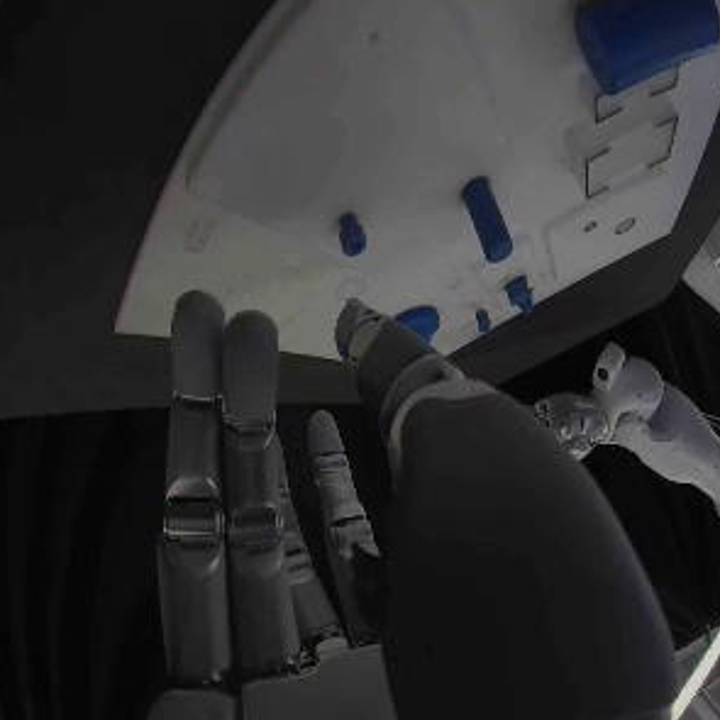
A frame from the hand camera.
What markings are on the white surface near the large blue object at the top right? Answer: There are dark, angular outlines that look like parts of rectangles.
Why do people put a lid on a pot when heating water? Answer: A lid keeps the heat in, so the water boils faster.
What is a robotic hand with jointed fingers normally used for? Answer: It is normally used for gripping and handling objects.
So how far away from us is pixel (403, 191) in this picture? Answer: The range from the camera to pixel (403, 191) is 0.162 m.
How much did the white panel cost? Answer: The photo can't tell.
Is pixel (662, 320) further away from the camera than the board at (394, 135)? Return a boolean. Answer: true
